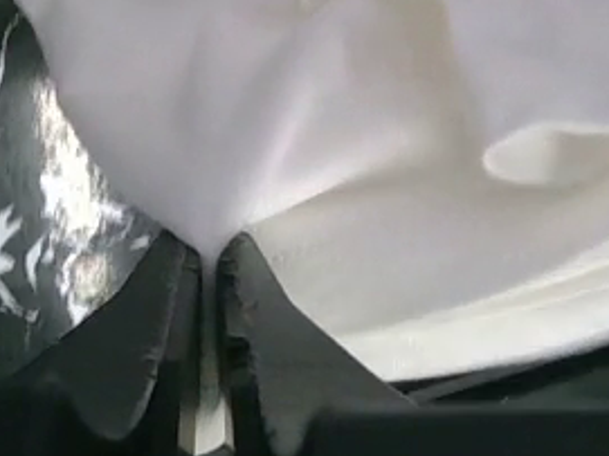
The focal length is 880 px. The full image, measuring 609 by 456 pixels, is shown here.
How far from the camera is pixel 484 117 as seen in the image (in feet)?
0.566

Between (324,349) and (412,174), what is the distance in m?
0.089

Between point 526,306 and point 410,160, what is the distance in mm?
53

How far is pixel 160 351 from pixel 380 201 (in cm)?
9.4

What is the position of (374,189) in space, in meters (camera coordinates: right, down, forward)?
(0.013, -0.008, 0.175)

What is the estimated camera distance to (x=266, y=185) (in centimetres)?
15.0

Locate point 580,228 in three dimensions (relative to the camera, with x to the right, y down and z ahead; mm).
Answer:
(58, 0, 193)

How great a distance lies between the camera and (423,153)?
0.577 feet

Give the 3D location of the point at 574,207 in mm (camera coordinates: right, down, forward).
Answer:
(57, -5, 192)

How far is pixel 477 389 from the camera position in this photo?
384mm

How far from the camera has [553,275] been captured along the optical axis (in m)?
0.198

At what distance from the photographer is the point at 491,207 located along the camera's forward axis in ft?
0.612

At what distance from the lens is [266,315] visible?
0.338 feet

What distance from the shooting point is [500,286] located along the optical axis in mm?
192

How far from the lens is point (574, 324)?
0.224 m
